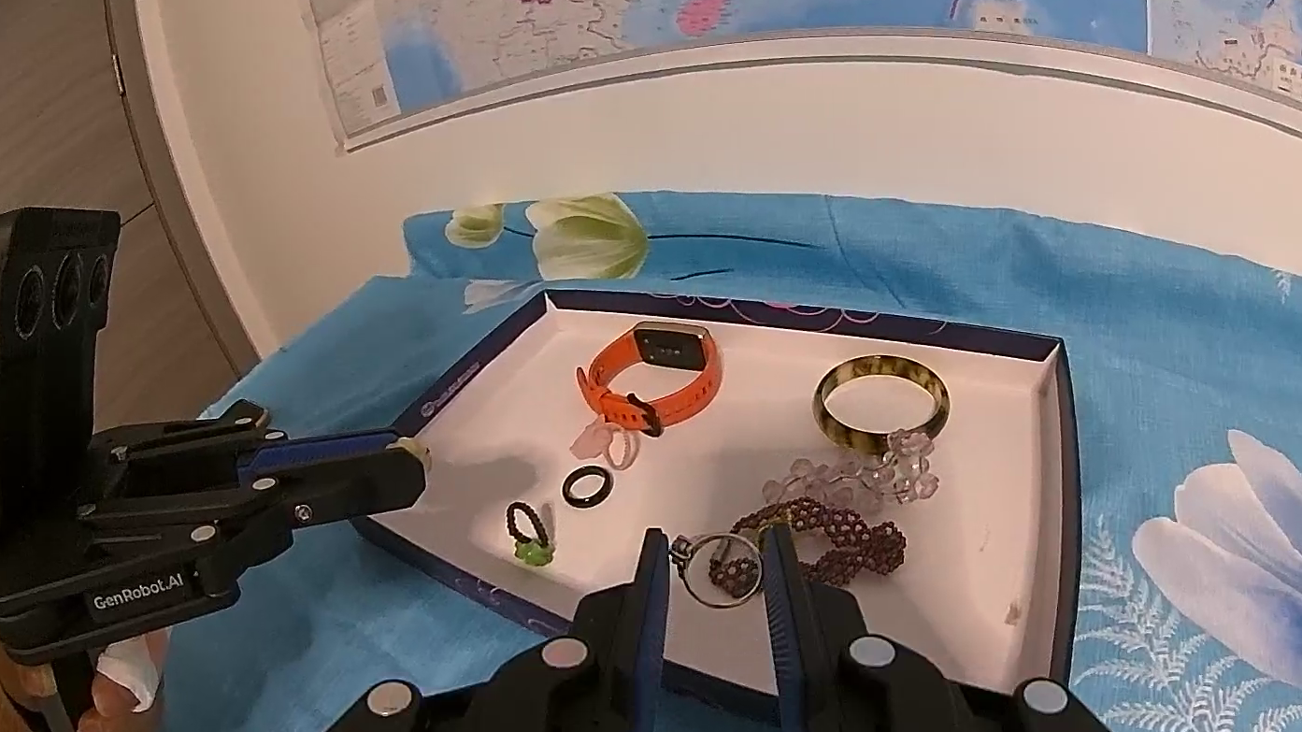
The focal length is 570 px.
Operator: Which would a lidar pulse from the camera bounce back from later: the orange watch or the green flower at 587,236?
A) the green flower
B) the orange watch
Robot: A
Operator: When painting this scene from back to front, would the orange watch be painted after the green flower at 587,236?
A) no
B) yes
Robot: B
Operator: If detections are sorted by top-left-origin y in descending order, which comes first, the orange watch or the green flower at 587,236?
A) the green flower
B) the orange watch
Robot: B
